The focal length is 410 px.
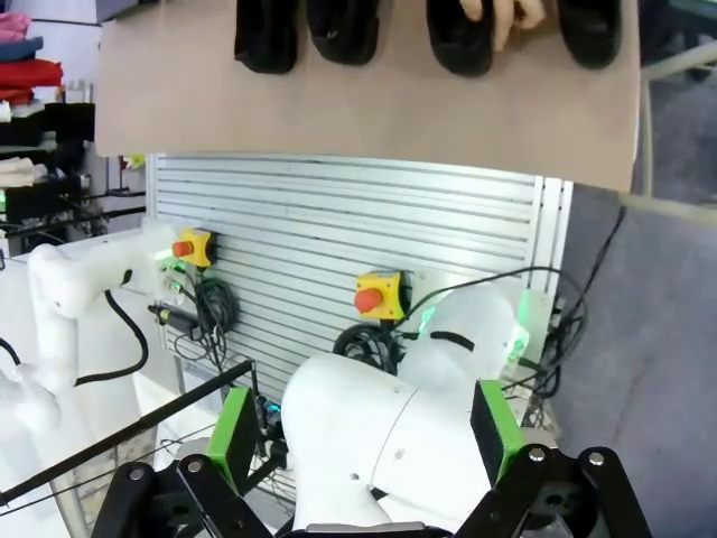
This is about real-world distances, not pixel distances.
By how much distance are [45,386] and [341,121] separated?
3.007 ft

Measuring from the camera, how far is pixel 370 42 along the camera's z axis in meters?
0.496

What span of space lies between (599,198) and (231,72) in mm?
1160

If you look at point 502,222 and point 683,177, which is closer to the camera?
point 502,222

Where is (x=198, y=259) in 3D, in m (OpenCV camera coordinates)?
(-0.385, -0.037, 0.914)

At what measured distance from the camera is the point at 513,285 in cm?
63.6

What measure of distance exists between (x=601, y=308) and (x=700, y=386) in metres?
0.543

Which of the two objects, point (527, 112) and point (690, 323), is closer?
point (527, 112)

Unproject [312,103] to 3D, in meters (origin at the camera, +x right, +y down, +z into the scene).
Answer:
(-0.075, -0.264, 0.587)

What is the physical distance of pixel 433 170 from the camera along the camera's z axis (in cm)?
66.3

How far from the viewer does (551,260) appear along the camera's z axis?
0.604 metres

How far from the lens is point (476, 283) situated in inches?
25.19

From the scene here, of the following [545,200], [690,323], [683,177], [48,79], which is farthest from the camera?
[48,79]

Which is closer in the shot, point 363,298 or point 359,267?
point 363,298

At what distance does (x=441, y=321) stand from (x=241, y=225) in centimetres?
52.8

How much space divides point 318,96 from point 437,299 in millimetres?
391

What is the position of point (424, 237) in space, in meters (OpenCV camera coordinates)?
(0.110, -0.066, 0.700)

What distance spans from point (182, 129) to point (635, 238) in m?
1.362

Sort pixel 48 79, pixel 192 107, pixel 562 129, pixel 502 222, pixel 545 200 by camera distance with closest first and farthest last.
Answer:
1. pixel 562 129
2. pixel 545 200
3. pixel 502 222
4. pixel 192 107
5. pixel 48 79

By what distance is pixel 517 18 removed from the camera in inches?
15.66

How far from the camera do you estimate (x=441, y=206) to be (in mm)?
671

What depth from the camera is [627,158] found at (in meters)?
0.406

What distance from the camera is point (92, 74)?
245.7cm
